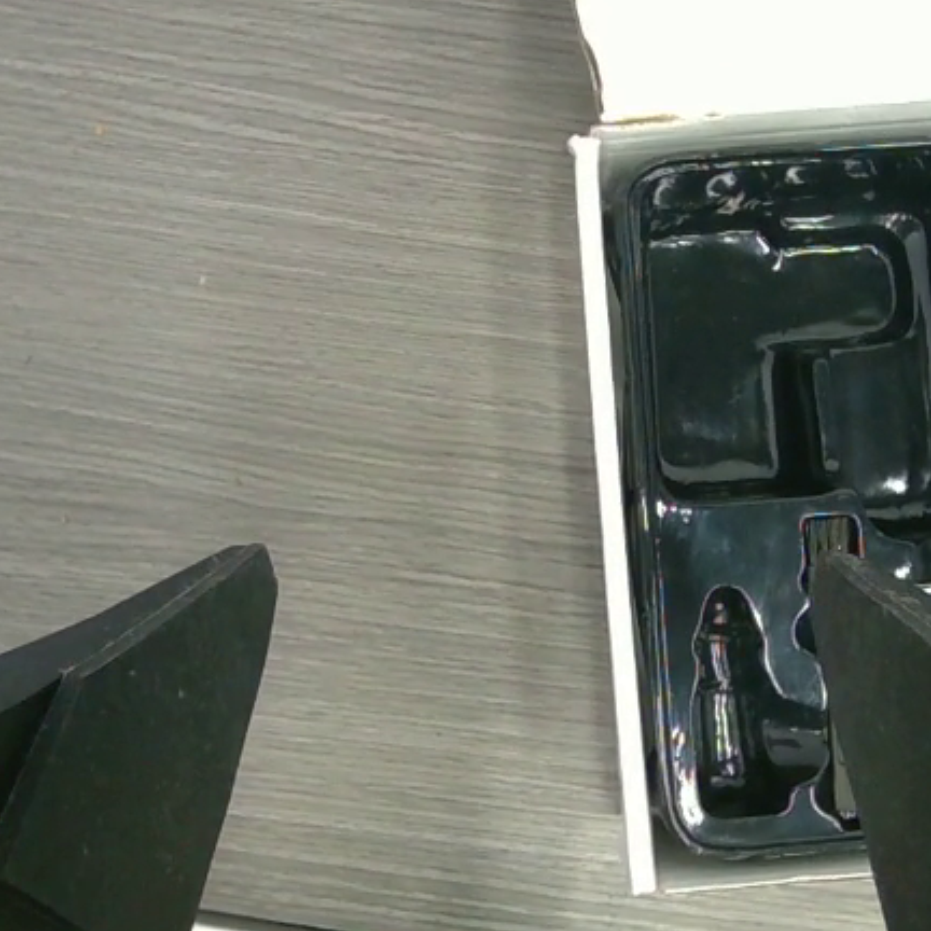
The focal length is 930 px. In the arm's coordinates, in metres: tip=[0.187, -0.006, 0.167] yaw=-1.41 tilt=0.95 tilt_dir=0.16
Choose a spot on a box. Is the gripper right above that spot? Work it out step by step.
Box: pixel (856, 39)
Where the gripper would land: (547, 546)
Error right in the image ≈ 0.086 m
Error up in the image ≈ 0.140 m
Image right, in the arm's axes = (cos(yaw), sin(yaw)) = (cos(-1.41), sin(-1.41)) = (0.160, -0.987)
Image up, in the arm's axes = (-sin(yaw), cos(yaw)) = (0.987, 0.160)
Move = error right * image right + error up * image up = 0.086 * (0.160, -0.987) + 0.140 * (0.987, 0.160) = (0.152, -0.062) m
Goal = tip + move = (0.187, -0.006) + (0.152, -0.062) = (0.339, -0.068) m
Length of the move = sqrt(0.152^2 + (-0.062)^2) = 0.164 m
Lined up (within 0.02 m)? 0.164 >= 0.02, so no
